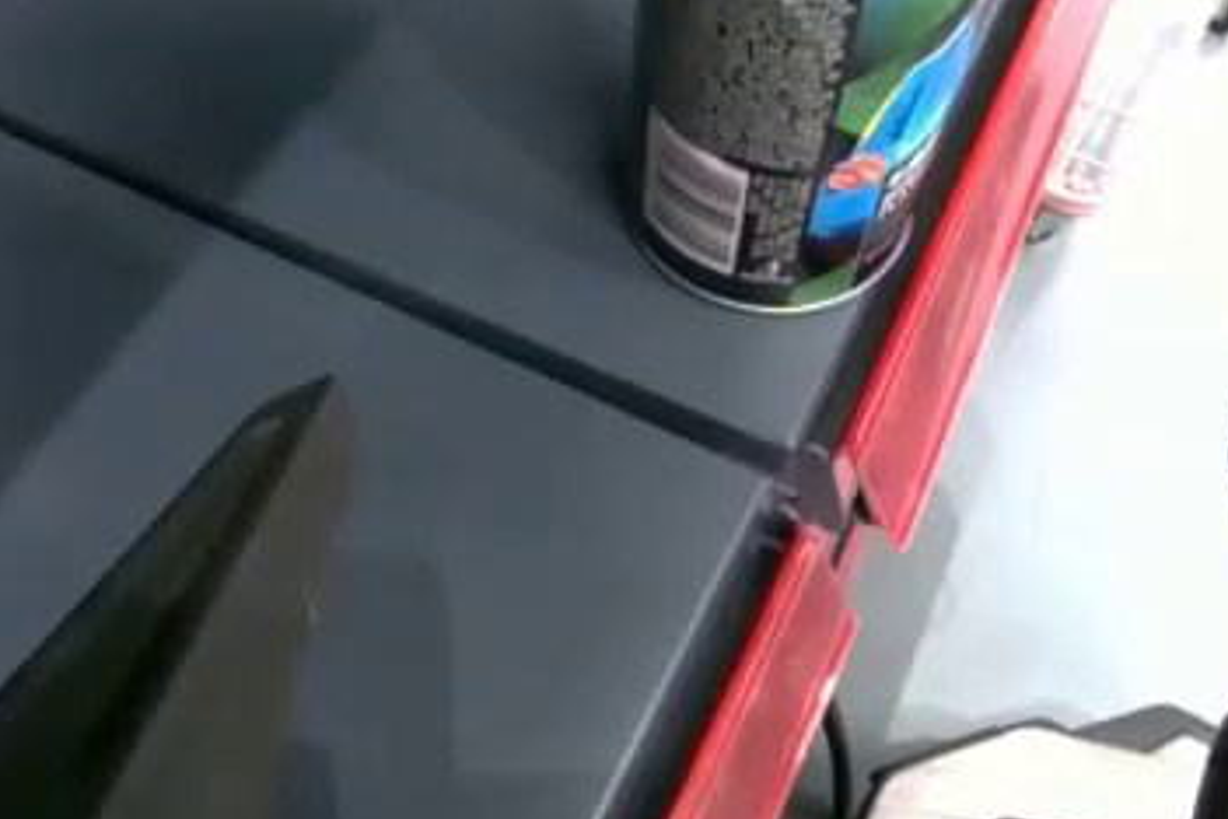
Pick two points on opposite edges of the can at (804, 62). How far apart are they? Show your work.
Physical size ≈ 6.1 cm
Endpoints: (639, 51), (967, 73)
Size in pixels = sqrt((967 - 639)^2 + (73 - 51)^2) = 329 px
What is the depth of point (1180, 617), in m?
1.16
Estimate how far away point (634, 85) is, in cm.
23.0
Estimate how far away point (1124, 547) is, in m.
1.20
